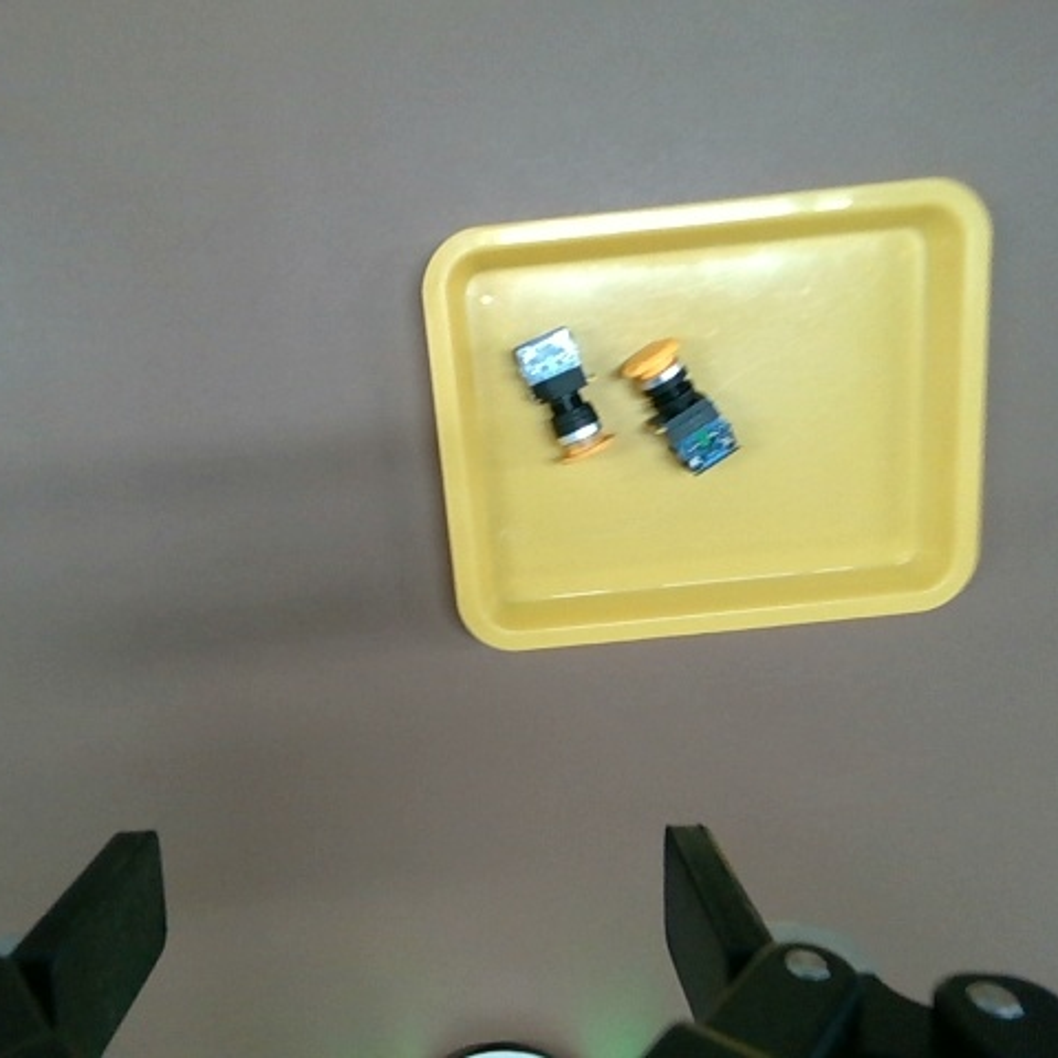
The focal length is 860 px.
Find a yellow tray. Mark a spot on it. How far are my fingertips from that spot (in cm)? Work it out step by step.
Where the fingertips would meet: pixel (413, 843), depth ≈ 16.4 cm
Yellow tray: pixel (825, 314), depth ≈ 53.0 cm
Ahead = object depth − fingertip depth = 53.0 − 16.4 = 36.6 cm
Right of the fingertips ≈ 23.3 cm
Down from the fingertips ≈ -19.6 cm
Distance = √(ahead² + right² + down²) = √(36.6² + 23.3² + (-19.6)²) = 47.6 cm
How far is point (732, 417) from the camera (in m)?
0.547
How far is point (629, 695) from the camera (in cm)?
59.3
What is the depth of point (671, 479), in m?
0.557
